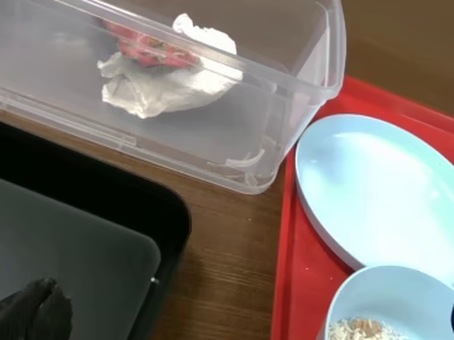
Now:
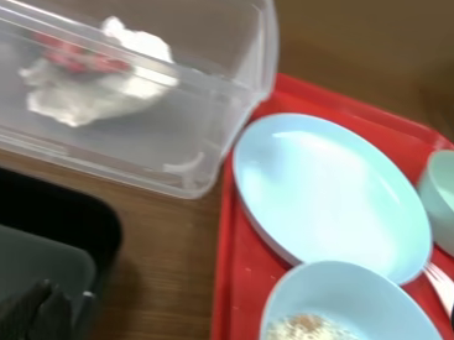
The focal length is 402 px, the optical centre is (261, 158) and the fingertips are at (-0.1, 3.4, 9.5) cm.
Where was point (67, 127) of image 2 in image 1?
[137, 119]
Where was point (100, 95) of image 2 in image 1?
[169, 89]
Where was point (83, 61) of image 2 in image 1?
[154, 54]
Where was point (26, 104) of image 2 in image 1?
[101, 95]
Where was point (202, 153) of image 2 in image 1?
[263, 150]
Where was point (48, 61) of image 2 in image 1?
[122, 54]
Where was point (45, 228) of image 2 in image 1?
[115, 213]
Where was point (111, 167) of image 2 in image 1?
[177, 159]
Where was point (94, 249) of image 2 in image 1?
[160, 237]
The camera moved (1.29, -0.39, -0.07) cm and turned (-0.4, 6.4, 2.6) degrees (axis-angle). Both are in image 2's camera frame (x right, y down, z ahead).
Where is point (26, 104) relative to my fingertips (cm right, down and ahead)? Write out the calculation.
In image 1: (101, 95)
Lens distortion: small, but the point shifts too little to triangulate reliably
Depth by eye ≈ 25.7 cm
Right of the camera ≈ -15.2 cm
Down from the camera ≈ -3.5 cm
Offset = (right, down, depth) − fingertips = (-15.2, -3.5, 25.7) − (-0.1, 3.4, 9.5) = (-15.1, -6.9, 16.2) cm
Would the fingertips close on that exact spot? no
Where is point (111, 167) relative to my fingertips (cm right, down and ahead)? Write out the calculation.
In image 1: (177, 159)
Lens distortion: small
With the camera's turn undone = (177, 159) rotated by (0.4, -6.4, -2.6) degrees = (129, 161)
Parallax in x = 129 − 111 = 18 px
Pixels from centre = 129 − 261 = -132 px
Depth = (focal length × move right − pixels from centre × move ahead) ÷ parallax = (402 × 1.29 − (-132) × (-0.07)) ÷ 18 = (518.58 − 9.24) ÷ 18 = 509.34 ÷ 18 = 28.3 cm
Right of the camera = (x − centre x) × depth ÷ focal length = (111 − 261) × 28.3 ÷ 402 = -10.6 cm
Down from the camera = (y − centre y) × depth ÷ focal length = (167 − 158) × 28.3 ÷ 402 = 0.6 cm
Offset = (right, down, depth) − fingertips = (-10.6, 0.6, 28.3) − (-0.1, 3.4, 9.5) = (-10.5, -2.8, 18.8) cm
Would the fingertips close on that exact spot? no
